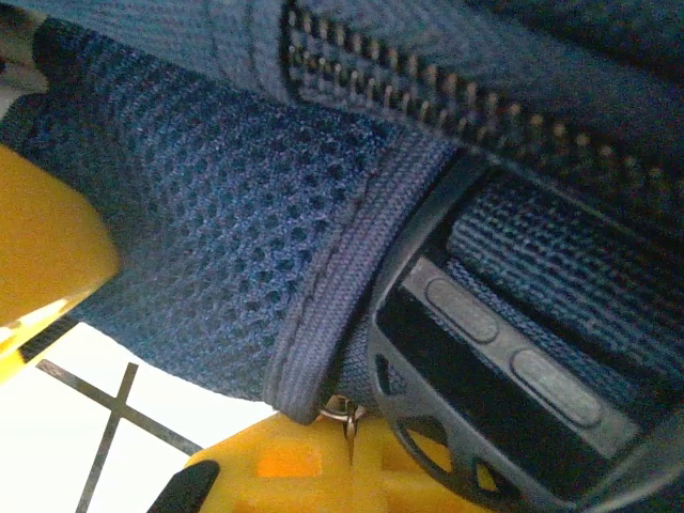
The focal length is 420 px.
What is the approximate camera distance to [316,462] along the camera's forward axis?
0.065 m

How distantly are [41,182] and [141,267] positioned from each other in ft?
0.069

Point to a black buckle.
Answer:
[480,386]

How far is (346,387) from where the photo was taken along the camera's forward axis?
0.230 ft

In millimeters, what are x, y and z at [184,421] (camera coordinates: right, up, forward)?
(-41, -42, 109)

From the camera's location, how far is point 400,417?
6.1 cm

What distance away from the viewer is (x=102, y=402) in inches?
4.60

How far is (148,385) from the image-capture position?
0.113 metres

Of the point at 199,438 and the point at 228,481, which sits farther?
the point at 199,438

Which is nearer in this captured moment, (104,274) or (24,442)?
(104,274)

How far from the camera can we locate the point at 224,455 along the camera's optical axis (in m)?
0.065

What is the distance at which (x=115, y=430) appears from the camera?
115 mm

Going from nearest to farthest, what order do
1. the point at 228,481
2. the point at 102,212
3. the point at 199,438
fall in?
the point at 228,481
the point at 102,212
the point at 199,438

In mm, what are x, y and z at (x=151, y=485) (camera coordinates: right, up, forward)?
(-50, -59, 109)

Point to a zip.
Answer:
(428, 84)

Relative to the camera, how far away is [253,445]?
69 millimetres

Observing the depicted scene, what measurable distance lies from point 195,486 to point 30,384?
0.328 ft
